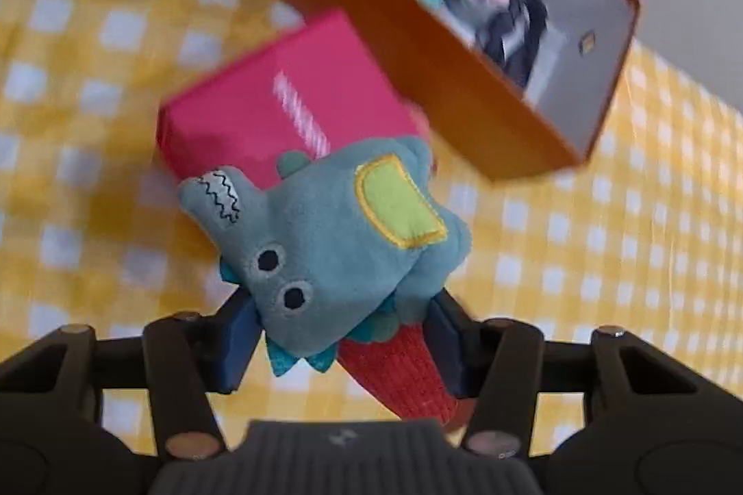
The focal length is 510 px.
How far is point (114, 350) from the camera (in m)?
0.09
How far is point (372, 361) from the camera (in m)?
0.15
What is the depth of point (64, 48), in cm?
32.8
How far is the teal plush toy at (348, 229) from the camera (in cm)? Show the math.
Actual span ≈ 5.7 cm
Endpoints: (238, 283), (427, 191)
Apparent span = √((427 − 238)² + (283 − 191)²) = 210 px
Depth = focal length × actual span / apparent span = 510 × 5.7 / 210 = 13.8 cm
